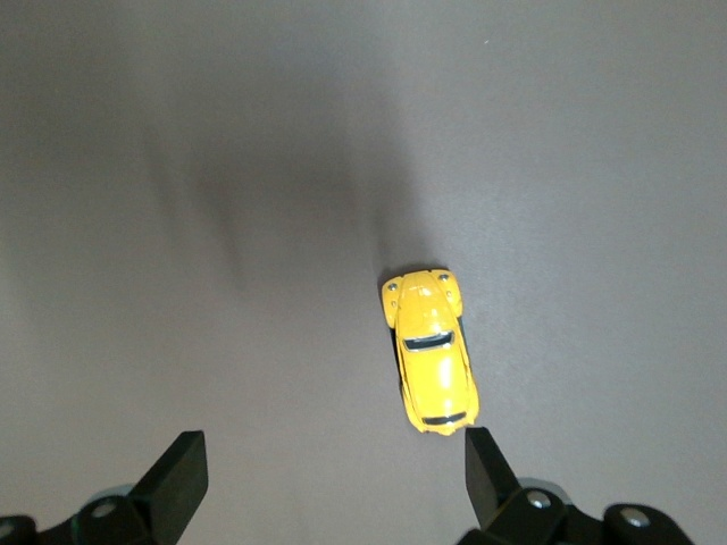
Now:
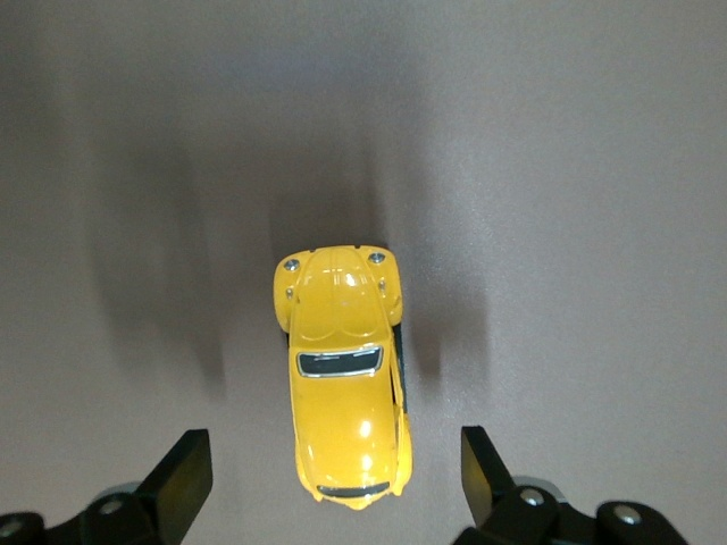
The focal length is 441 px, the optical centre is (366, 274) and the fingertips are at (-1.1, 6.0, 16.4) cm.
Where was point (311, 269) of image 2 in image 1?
[405, 288]
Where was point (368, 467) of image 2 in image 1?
[450, 406]
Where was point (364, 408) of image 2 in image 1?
[445, 369]
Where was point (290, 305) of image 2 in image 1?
[394, 311]
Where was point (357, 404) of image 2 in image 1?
[440, 367]
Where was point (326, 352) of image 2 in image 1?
[420, 336]
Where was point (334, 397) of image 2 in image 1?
[427, 363]
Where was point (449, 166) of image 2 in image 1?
[481, 213]
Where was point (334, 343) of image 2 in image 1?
[424, 331]
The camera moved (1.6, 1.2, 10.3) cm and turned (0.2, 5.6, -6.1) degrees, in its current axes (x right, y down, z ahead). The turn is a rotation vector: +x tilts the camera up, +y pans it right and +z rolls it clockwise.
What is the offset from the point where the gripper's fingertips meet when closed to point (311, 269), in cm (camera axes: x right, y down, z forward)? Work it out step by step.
In image 1: (405, 288)
Lens distortion: small
With the camera's turn undone = (405, 288) rotated by (-0.2, -5.6, 6.1) degrees = (360, 291)
Disparity in x = 360 − 311 = 49 px
Pixels from centre = 360 − 366 = -6 px
Depth = (focal length × move right − pixels from centre × move ahead) / disparity = (441 × 1.6 − (-6) × 10.3) / 49 = (705.6 − (-61.8)) / 49 = 767.4 / 49 = 15.7 cm
Right of the camera = (x − centre x) × depth / focal length = (311 − 366) × 15.7 / 441 = -2.0 cm
Down from the camera = (y − centre y) × depth / focal length = (269 − 274) × 15.7 / 441 = -0.2 cm
From the fingertips = (right, down, depth) − fingertips = (-2.0, -0.2, 15.7) − (-1.1, 6.0, 16.4) = (-0.9, -6.2, -0.7) cm
If I closed now, would that point be between the fingertips? no
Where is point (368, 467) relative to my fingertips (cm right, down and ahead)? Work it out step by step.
In image 1: (450, 406)
Lens distortion: small
With the camera's turn undone = (450, 406) rotated by (-0.2, -5.6, 6.1) degrees = (392, 412)
Disparity in y = 412 − 467 = -55 px
Pixels from centre = 412 − 274 = 138 px
Depth = (focal length × move down − pixels from centre × move ahead) / disparity = (441 × 1.2 − 138 × 10.3) / (-55) = (529.2 − 1421.4) / (-55) = -892.2 / (-55) = 16.2 cm
Right of the camera = (x − centre x) × depth / focal length = (368 − 366) × 16.2 / 441 = 0.1 cm
Down from the camera = (y − centre y) × depth / focal length = (467 − 274) × 16.2 / 441 = 7.1 cm
From the fingertips = (right, down, depth) − fingertips = (0.1, 7.1, 16.2) − (-1.1, 6.0, 16.4) = (1.2, 1.1, -0.2) cm
If I closed now, would that point be between the fingertips? maybe
